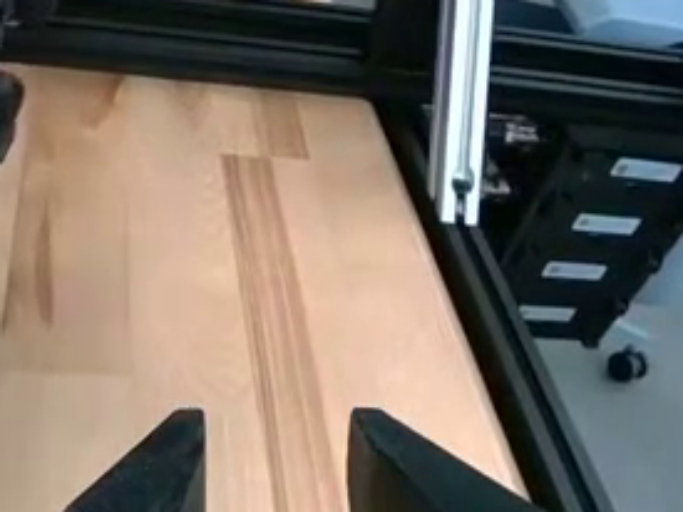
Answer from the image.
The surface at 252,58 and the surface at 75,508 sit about 40 centimeters from each other.
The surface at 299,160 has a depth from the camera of 41 centimeters.
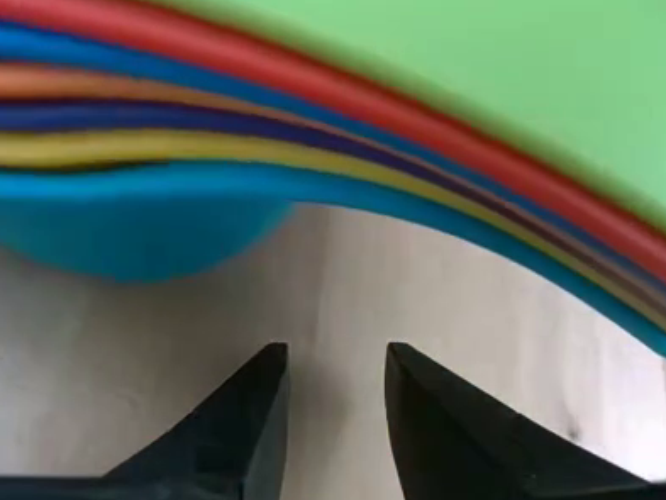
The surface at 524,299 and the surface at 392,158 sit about 9 centimeters from each other.
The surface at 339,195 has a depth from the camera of 7 centimeters.
